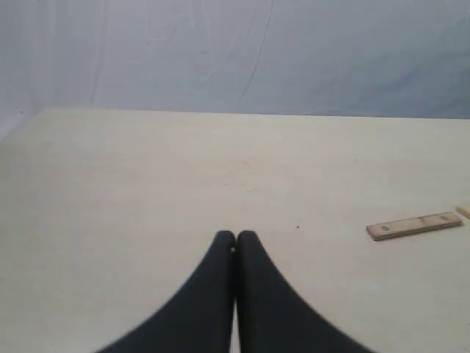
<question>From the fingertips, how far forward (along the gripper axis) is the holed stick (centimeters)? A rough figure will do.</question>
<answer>25 cm</answer>
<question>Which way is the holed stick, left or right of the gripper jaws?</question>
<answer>Right</answer>
